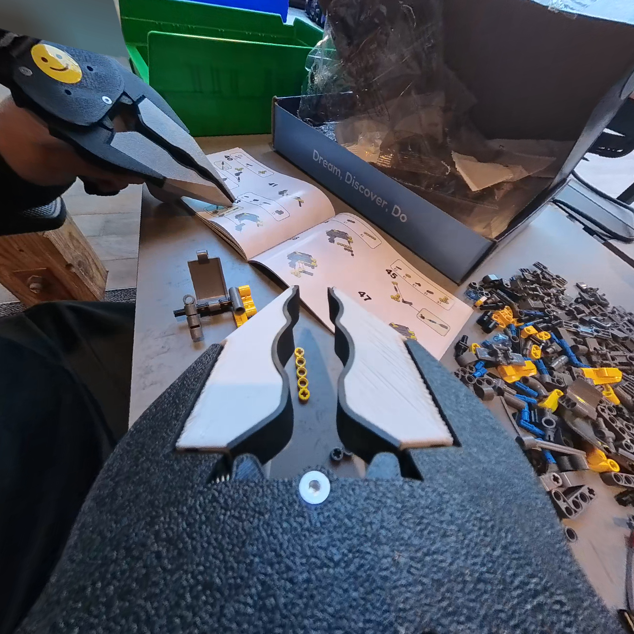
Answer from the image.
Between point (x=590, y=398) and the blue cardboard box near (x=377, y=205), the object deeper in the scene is the blue cardboard box near (x=377, y=205).
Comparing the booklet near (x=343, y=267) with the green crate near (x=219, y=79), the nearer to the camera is the booklet.
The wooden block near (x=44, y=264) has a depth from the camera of 755 millimetres.
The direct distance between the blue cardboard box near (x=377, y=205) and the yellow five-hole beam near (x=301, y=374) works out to 214 millimetres.
